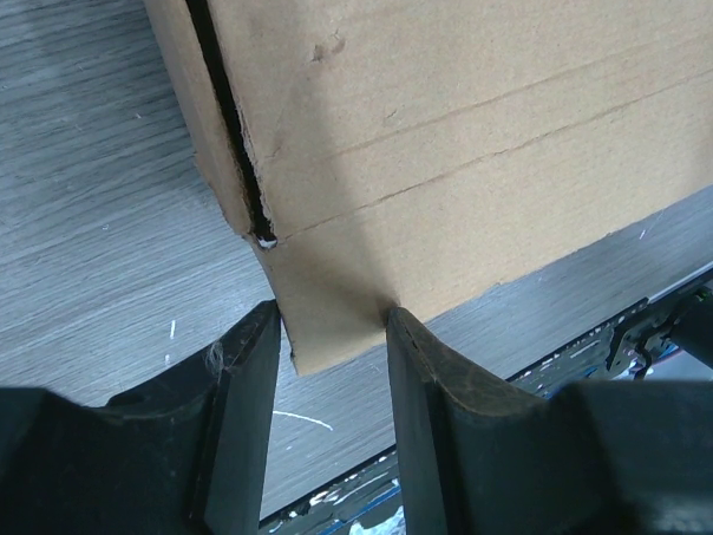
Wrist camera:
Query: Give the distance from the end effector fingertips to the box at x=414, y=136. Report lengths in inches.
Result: 2.4 inches
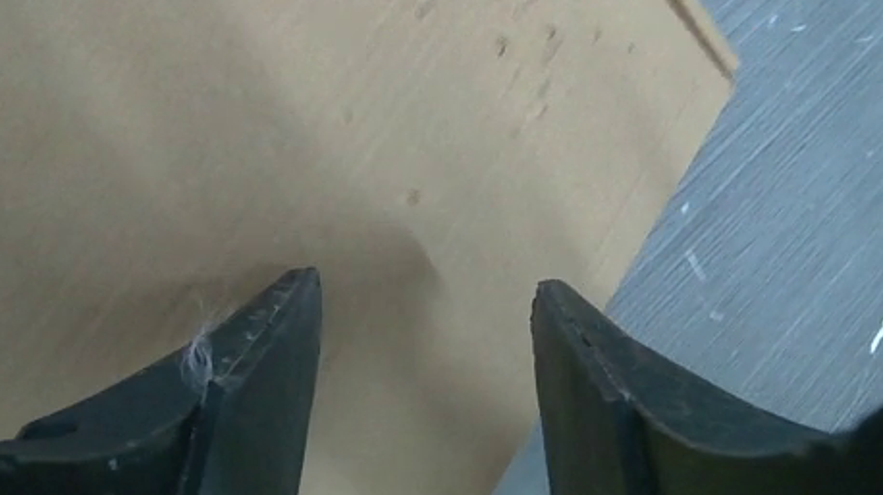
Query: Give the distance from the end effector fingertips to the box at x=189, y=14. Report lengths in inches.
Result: 2.6 inches
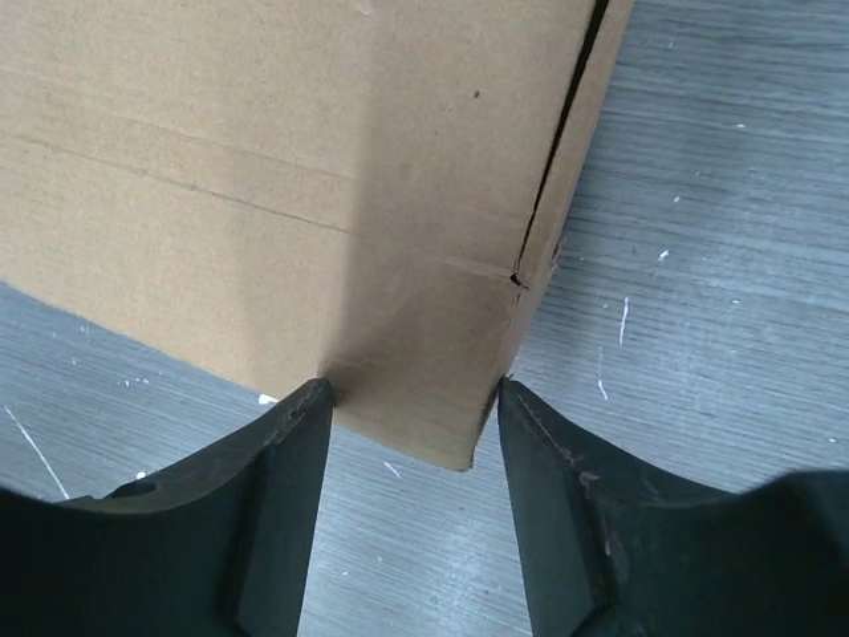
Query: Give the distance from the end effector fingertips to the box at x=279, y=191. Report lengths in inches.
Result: 2.5 inches
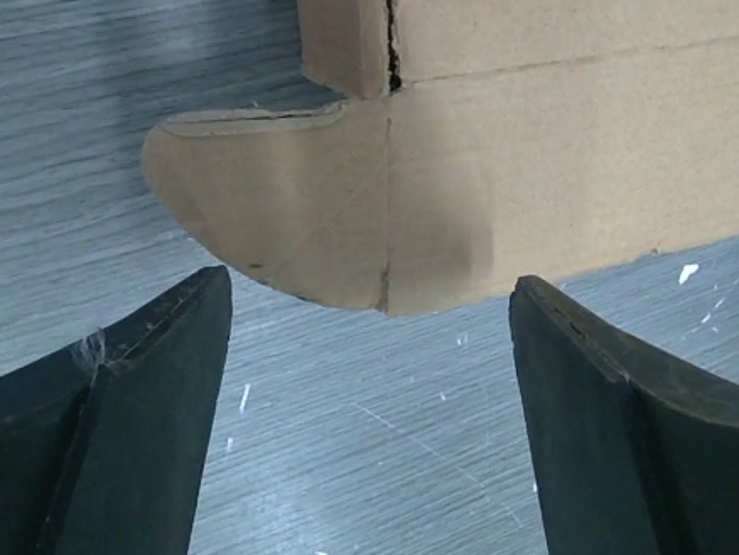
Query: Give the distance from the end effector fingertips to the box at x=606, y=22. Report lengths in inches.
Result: 3.1 inches
